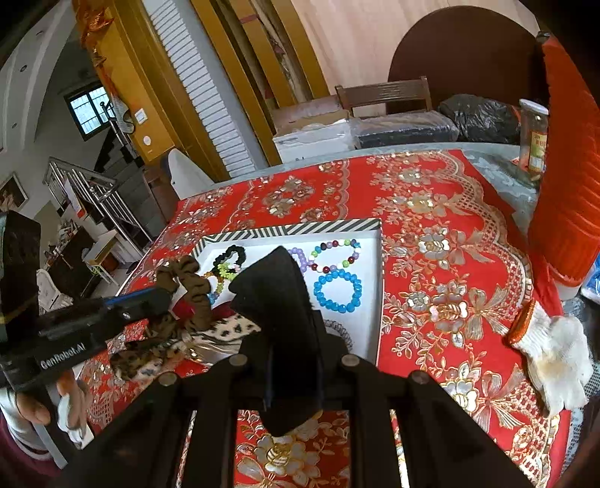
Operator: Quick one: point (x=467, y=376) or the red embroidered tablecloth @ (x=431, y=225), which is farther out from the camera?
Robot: red embroidered tablecloth @ (x=431, y=225)
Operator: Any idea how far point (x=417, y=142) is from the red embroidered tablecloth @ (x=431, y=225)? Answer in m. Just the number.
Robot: 0.393
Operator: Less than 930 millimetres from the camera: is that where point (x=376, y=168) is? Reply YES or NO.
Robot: YES
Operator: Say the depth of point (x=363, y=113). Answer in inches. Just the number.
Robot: 35.7
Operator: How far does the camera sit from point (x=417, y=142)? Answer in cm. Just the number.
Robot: 52.4
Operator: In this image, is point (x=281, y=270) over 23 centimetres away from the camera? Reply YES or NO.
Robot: NO
